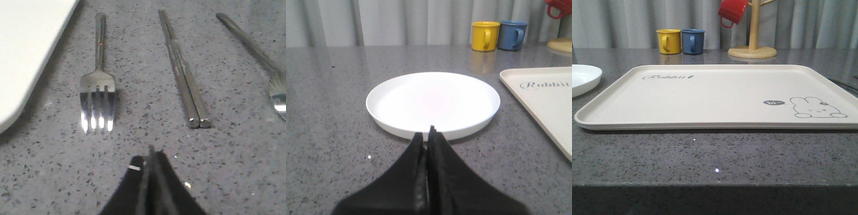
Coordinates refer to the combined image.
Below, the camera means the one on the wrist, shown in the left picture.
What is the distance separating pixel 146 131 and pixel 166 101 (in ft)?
0.115

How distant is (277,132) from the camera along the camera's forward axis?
0.687 feet

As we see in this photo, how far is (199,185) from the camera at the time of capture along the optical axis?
17.5 cm

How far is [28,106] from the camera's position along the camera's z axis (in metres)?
0.222

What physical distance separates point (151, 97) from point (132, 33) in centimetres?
10.3

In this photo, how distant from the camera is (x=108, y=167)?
18.3 cm

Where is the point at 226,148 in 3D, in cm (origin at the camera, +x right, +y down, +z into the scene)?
(5.0, 2.4, 19.7)

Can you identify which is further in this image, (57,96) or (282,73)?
(282,73)

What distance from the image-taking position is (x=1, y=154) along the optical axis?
0.187 m

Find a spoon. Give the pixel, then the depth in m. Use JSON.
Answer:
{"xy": [280, 81], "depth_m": 0.255}

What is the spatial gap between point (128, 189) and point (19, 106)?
133 millimetres

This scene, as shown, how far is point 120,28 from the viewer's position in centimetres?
32.2

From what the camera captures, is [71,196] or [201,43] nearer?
[71,196]

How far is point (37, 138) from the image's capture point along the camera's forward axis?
7.78 inches

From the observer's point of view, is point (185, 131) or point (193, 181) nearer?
point (193, 181)

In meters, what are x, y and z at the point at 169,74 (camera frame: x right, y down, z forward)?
(0.021, -0.026, 0.260)

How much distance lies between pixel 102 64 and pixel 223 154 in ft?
0.410

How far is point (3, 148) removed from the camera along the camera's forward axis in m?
0.191

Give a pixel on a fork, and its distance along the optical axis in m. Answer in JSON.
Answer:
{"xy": [98, 81], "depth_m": 0.226}
